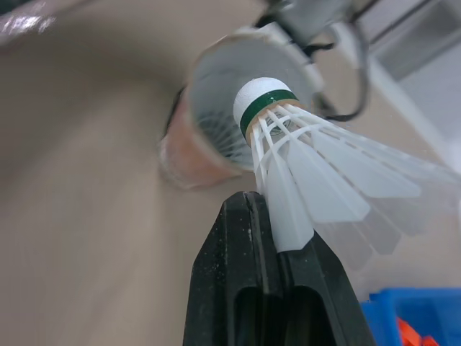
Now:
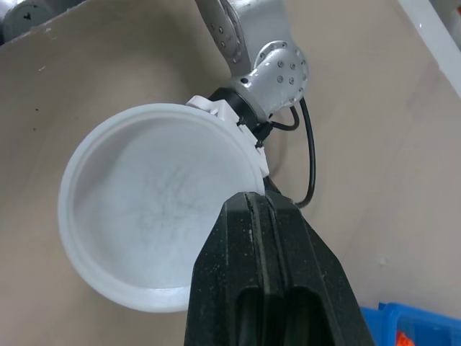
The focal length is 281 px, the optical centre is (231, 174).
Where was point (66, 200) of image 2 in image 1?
moved
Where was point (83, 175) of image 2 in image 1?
moved
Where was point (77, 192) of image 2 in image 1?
moved
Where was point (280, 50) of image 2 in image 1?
moved
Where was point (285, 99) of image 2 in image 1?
moved
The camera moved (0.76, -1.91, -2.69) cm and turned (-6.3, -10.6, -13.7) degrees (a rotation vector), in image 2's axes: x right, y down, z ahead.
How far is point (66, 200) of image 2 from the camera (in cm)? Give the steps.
In image 1: it moved, so can't triangulate
Depth ~ 8.9 cm
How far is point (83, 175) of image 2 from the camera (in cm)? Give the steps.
In image 1: it moved, so can't triangulate
Depth ~ 9.1 cm
